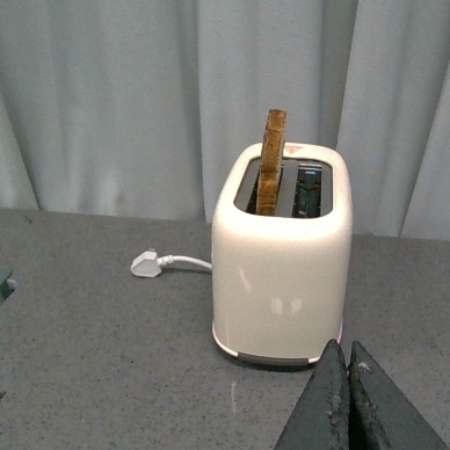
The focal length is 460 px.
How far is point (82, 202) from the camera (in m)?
0.739
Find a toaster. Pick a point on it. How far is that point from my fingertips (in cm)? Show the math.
Where the fingertips would meet: pixel (341, 356), depth: about 10.2 cm
Toaster: pixel (281, 262), depth: about 39.2 cm
Forward = object depth - fingertip depth = 39.2 - 10.2 = 29.0 cm
Right of the fingertips: about -2.2 cm
Down from the fingertips: about -2.7 cm
Distance = sqrt(forward^2 + right^2 + down^2) = sqrt(29.0^2 + (-2.2)^2 + (-2.7)^2) = 29.2 cm
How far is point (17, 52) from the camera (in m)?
0.616
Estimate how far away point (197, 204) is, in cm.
72.4
